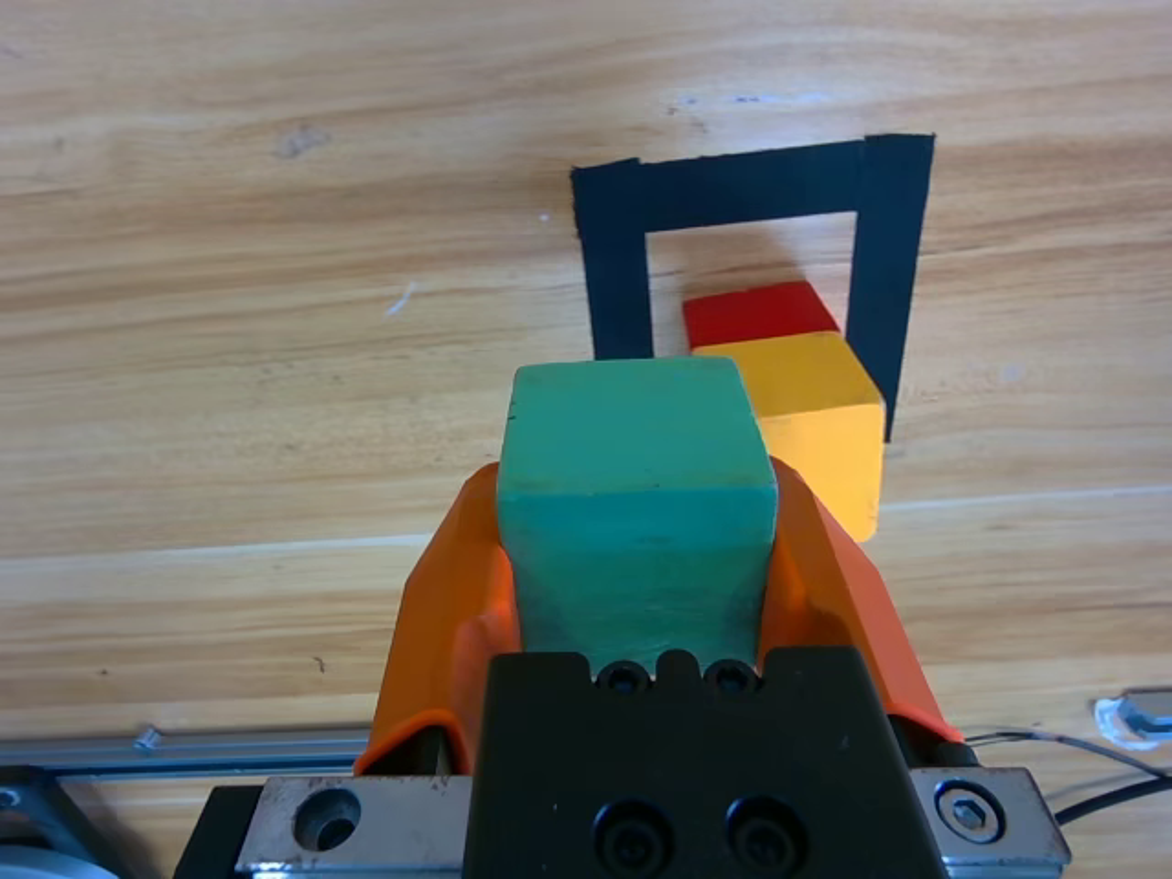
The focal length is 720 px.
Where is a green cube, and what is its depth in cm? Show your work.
Pixel: (632, 478)
Opposite edges: (498, 520), (776, 510)
Apparent span = sqrt((776 - 498)**2 + (520 - 510)**2) = 278 px
True span ~ 4.1 cm
Depth = focal length * true span / apparent span = 720 * 4.1 / 278 = 10.6 cm
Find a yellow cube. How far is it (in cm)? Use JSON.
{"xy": [806, 407], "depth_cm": 15.8}
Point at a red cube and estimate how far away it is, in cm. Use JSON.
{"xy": [757, 310], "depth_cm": 21.1}
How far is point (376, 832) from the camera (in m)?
0.071
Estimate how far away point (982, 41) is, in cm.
18.7
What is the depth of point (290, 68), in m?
0.195
